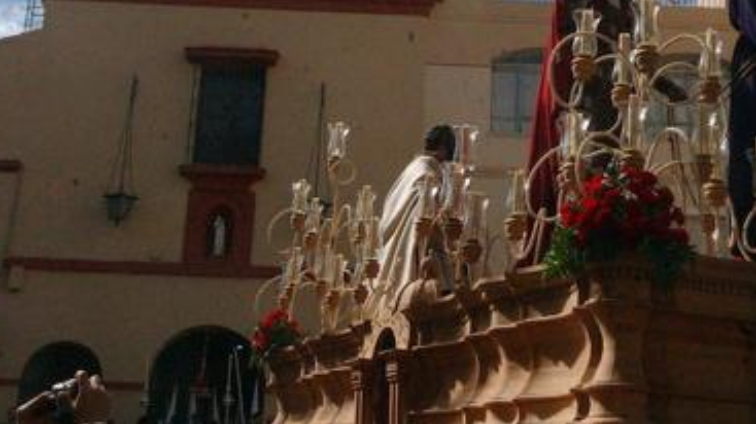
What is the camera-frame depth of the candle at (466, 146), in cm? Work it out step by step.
Edge pixels: (467, 123), (467, 169)
True size across the view ~ 26.8 cm
Size in pixels = 169 - 123 = 46 px
Focal length ~ 1270 px
Depth = focal length * true size / size in pixels = 1270 * 26.8 / 46 = 739.9 cm
